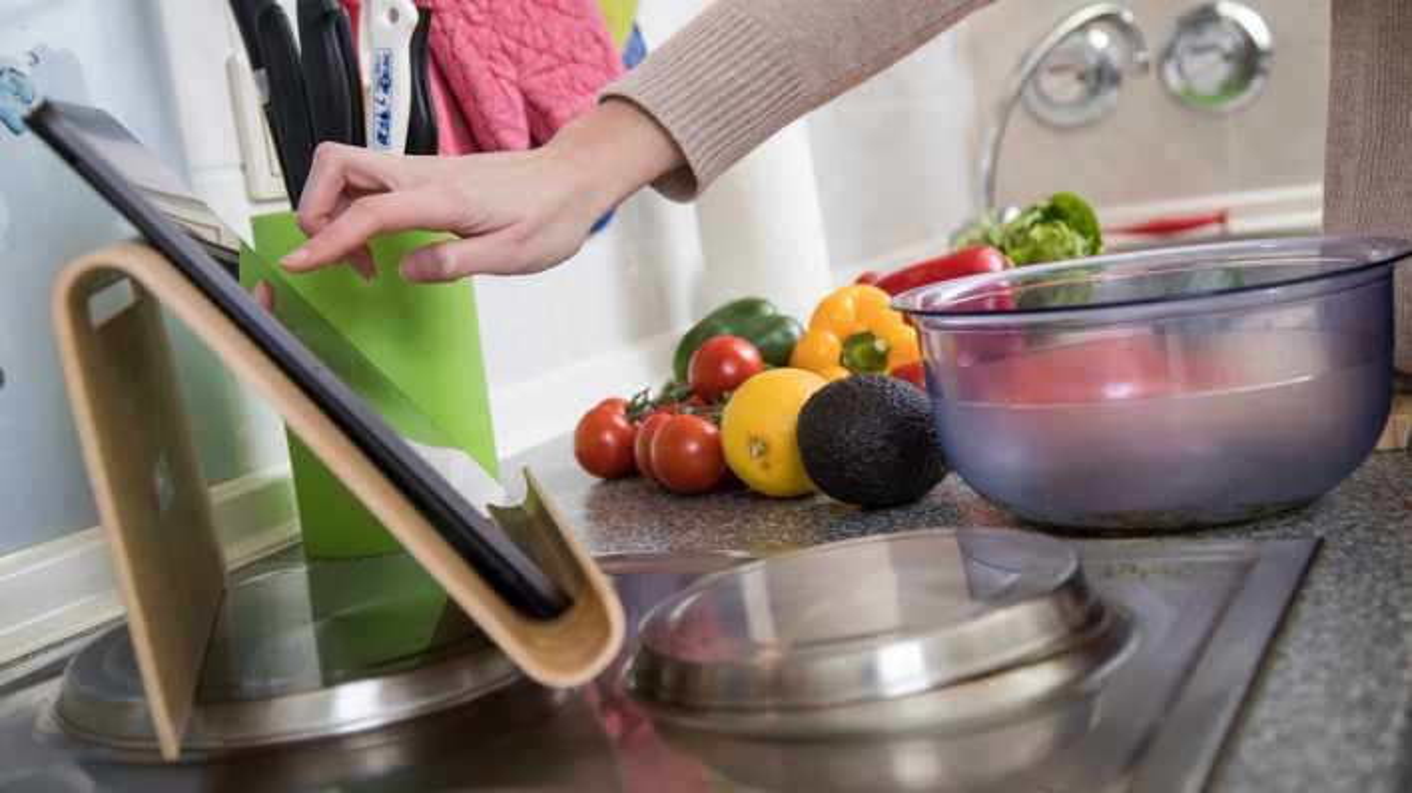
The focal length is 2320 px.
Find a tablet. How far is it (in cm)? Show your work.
Location: (286, 351)
Edges: (46, 100), (553, 614)
Size in the image = sqrt((553 - 46)**2 + (614 - 100)**2) = 722 px
Real size ~ 26.3 cm
Depth = focal length * real size / size in the image = 2320 * 26.3 / 722 = 84.5 cm
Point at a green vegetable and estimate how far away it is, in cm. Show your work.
Location: (1042, 232)
Edges: (956, 242), (1099, 228)
Size in the image = sqrt((1099 - 956)**2 + (242 - 228)**2) = 144 px
Real size ~ 13.0 cm
Depth = focal length * real size / size in the image = 2320 * 13.0 / 144 = 209.4 cm
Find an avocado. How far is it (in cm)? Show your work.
Location: (870, 441)
Edges: (800, 411), (944, 473)
Size in the image = sqrt((944 - 800)**2 + (473 - 411)**2) = 157 px
Real size ~ 8.2 cm
Depth = focal length * real size / size in the image = 2320 * 8.2 / 157 = 121.2 cm
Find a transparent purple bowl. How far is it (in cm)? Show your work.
Location: (1165, 377)
Edges: (934, 401), (1389, 357)
Size in the image = sqrt((1389 - 934)**2 + (401 - 357)**2) = 457 px
Real size ~ 21.1 cm
Depth = focal length * real size / size in the image = 2320 * 21.1 / 457 = 107.1 cm
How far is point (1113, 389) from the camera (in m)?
1.063
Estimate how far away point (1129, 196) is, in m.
2.898
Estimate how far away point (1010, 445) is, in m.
1.102
